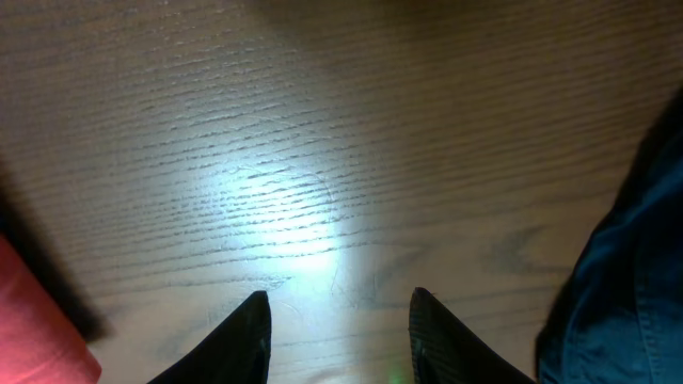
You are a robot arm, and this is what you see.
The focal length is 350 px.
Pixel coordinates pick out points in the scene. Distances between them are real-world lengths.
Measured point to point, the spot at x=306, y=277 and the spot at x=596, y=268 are 0.19 m apart.
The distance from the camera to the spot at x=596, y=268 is 0.23 m.
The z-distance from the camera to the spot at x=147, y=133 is 0.16 m.
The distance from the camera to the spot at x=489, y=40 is 0.16 m.
